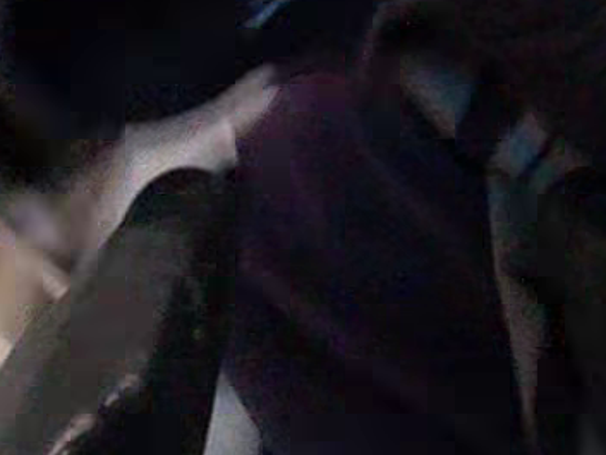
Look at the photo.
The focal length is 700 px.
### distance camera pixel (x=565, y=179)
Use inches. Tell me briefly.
The estimated depth of pixel (x=565, y=179) from the camera is 3.4 inches.

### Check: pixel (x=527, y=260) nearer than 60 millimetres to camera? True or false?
false

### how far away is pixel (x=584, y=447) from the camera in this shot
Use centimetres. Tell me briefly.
The z-distance from the camera to pixel (x=584, y=447) is 8.5 centimetres.

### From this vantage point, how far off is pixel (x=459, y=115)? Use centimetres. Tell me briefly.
From the viewpoint of this photo, pixel (x=459, y=115) is 10.1 centimetres away.

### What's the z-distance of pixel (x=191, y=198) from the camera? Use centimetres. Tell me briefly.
The estimated depth of pixel (x=191, y=198) from the camera is 8.1 centimetres.

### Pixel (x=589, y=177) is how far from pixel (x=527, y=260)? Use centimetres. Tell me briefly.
Taking depth into account, pixel (x=527, y=260) and pixel (x=589, y=177) are 1.4 centimetres apart.

